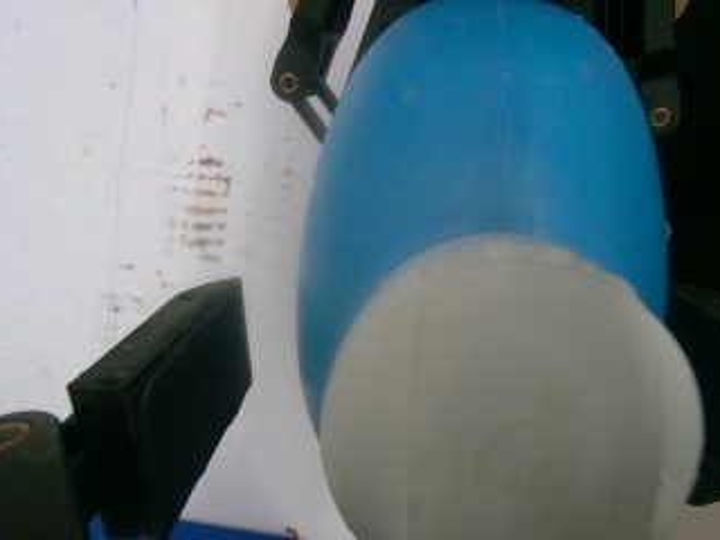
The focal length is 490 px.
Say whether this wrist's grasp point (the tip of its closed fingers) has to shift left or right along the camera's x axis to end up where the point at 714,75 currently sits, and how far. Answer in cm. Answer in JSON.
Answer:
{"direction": "right", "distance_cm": 28.9}

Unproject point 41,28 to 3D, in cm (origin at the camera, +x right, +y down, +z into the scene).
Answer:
(-21.9, -16.7, 35.1)

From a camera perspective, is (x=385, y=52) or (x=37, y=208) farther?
(x=37, y=208)

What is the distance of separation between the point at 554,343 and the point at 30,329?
408 mm

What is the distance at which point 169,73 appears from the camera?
34.5cm

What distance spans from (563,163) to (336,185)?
38 millimetres

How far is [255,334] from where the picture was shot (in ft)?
1.162

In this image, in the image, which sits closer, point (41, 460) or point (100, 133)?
point (41, 460)

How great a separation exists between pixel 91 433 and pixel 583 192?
0.253 feet

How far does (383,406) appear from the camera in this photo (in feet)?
0.204

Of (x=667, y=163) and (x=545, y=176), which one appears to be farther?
(x=667, y=163)

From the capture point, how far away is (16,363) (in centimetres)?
37.3

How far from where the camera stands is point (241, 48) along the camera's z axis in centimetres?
33.9

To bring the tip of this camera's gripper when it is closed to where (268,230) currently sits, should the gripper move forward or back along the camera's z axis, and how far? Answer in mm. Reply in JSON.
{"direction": "forward", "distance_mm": 236}

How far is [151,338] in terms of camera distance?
0.255 ft

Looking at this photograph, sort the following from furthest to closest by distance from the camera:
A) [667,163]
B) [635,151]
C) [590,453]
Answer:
1. [667,163]
2. [635,151]
3. [590,453]

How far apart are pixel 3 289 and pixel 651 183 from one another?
0.422 metres

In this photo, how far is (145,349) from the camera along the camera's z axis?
0.245 feet

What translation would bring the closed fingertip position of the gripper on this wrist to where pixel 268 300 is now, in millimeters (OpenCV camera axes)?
(-83, 15, 240)

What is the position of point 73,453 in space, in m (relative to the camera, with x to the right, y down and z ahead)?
(-0.037, 0.024, 0.066)

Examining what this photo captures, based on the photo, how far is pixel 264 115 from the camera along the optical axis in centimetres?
34.1

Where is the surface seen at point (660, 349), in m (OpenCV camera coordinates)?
(0.038, 0.010, 0.059)

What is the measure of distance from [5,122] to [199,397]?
375 mm

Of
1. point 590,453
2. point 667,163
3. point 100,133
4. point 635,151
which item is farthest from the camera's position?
point 667,163

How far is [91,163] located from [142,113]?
0.051 m

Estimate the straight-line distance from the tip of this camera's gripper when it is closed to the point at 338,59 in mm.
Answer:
269

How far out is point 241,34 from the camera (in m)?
0.338
